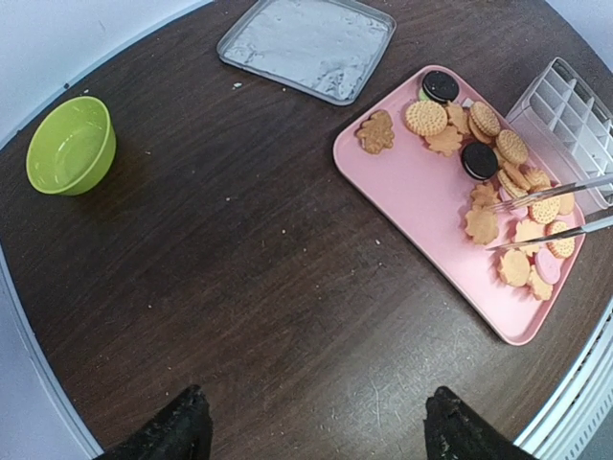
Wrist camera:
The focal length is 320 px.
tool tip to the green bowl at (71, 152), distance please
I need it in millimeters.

376 millimeters.

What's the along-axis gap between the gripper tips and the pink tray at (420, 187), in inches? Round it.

10 inches.

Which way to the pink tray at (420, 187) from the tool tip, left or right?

Right.

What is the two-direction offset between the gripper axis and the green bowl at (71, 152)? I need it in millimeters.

284 millimeters to the left; 59 millimeters up.

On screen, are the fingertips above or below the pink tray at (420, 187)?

Below.

